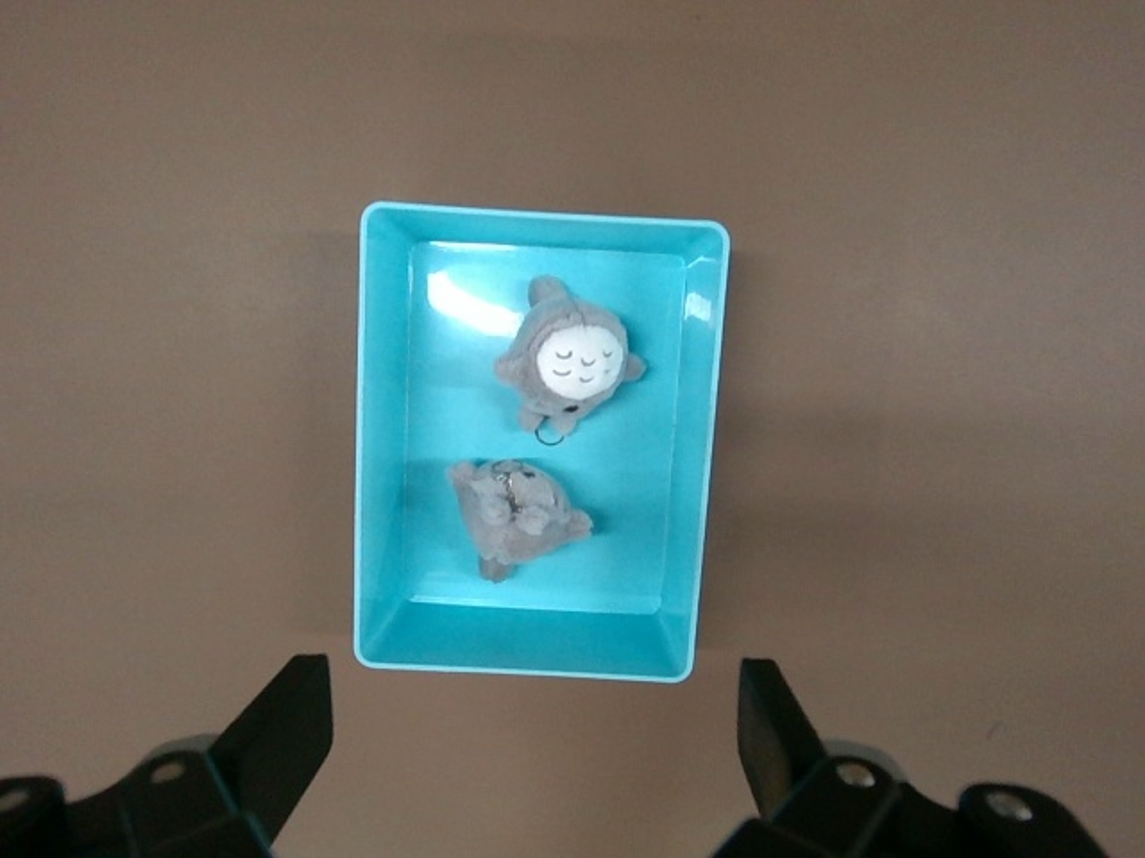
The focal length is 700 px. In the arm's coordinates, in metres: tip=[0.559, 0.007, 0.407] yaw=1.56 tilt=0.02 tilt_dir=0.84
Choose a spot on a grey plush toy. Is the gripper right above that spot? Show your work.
Grey plush toy: at (519, 517)
Where the gripper would land: (560, 462)
Error right in the image ≈ -0.028 m
Error up in the image ≈ -0.026 m
Image right, in the arm's axes = (cos(yaw), sin(yaw)) = (cos(1.56), sin(1.56)) = (0.011, 1.000)
Image up, in the arm's axes = (-sin(yaw), cos(yaw)) = (-1.000, 0.011)
Move = error right * image right + error up * image up = -0.028 * (0.011, 1.000) + (-0.026) * (-1.000, 0.011) = (0.026, -0.028) m
Goal = tip + move = (0.559, 0.007) + (0.026, -0.028) = (0.585, -0.021) m
Length of the move = sqrt(0.026^2 + (-0.028)^2) = 0.038 m
Lined up (within 0.02 m)? 0.038 >= 0.02, so no
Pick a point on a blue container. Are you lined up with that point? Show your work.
Blue container: at (605, 606)
Where the gripper would land: (560, 462)
Error right in the image ≈ 0.036 m
Error up in the image ≈ -0.126 m
Image right, in the arm's axes = (cos(yaw), sin(yaw)) = (cos(1.56), sin(1.56)) = (0.011, 1.000)
Image up, in the arm's axes = (-sin(yaw), cos(yaw)) = (-1.000, 0.011)
Move = error right * image right + error up * image up = 0.036 * (0.011, 1.000) + (-0.126) * (-1.000, 0.011) = (0.126, 0.035) m
Goal = tip + move = (0.559, 0.007) + (0.126, 0.035) = (0.685, 0.042) m
Length of the move = sqrt(0.126^2 + 0.035^2) = 0.131 m
Lined up (within 0.02 m)? 0.131 >= 0.02, so no
